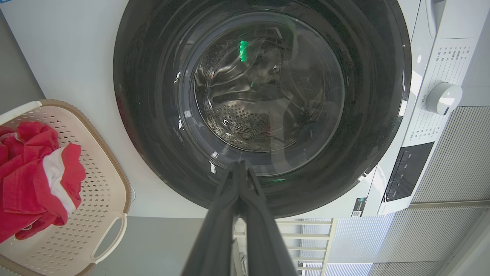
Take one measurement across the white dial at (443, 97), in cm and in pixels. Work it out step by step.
Real span ≈ 5.0 cm
Edges: (438, 114), (449, 83)
Apparent span = √((449 − 438)² + (114 − 83)²) = 33 px
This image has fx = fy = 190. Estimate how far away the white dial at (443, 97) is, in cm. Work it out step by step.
Depth = focal length × real span ÷ apparent span = 190 × 5.0 ÷ 33 = 28.8 cm
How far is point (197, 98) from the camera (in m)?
0.348
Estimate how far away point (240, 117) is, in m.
0.366
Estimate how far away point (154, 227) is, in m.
0.710
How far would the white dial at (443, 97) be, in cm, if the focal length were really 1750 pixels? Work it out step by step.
Depth = focal length × real span ÷ apparent span = 1750 × 5.0 ÷ 33 = 265.2 cm
